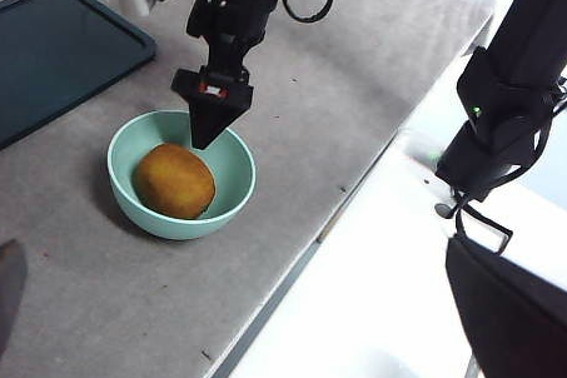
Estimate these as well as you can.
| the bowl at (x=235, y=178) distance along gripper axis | 0.331 meters |
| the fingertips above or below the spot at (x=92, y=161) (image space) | below |
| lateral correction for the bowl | left by 0.003 meters |
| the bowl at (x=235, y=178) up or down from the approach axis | down |
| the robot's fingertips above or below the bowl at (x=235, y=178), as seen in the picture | below |
